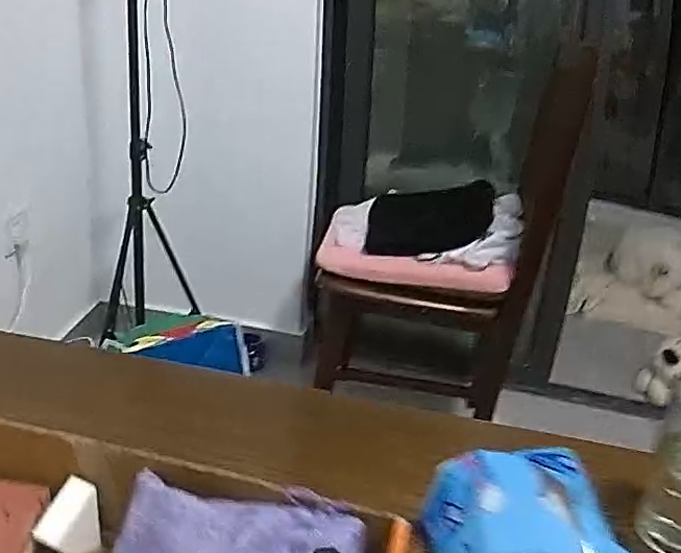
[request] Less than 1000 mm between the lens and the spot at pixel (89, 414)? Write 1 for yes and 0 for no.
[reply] 1
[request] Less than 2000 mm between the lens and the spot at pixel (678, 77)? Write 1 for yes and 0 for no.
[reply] 0
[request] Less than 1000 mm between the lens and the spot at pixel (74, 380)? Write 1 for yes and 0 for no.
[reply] 1
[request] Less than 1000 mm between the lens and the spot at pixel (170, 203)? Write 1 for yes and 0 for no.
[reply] 0
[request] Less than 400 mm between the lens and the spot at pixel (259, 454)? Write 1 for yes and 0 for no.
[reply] 0
